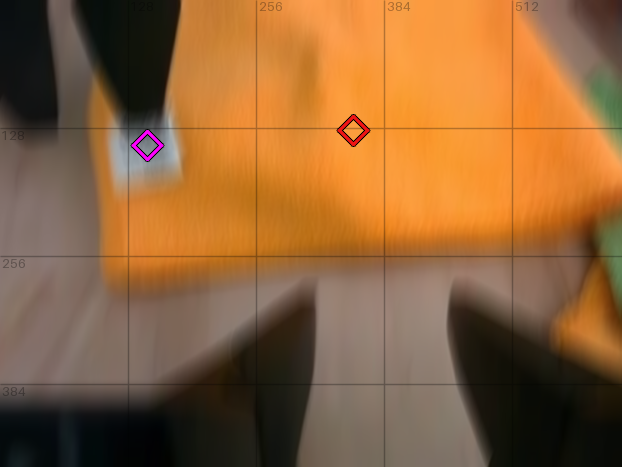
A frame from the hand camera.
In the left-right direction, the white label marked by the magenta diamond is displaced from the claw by 3.1 inches left.
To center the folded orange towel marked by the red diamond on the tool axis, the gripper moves 0.4 inches left and 1.5 inches up.
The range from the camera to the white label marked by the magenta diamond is 5.6 inches.
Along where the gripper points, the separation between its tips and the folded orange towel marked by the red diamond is 2.6 inches.
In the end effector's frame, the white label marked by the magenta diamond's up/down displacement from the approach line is 1.3 inches up.
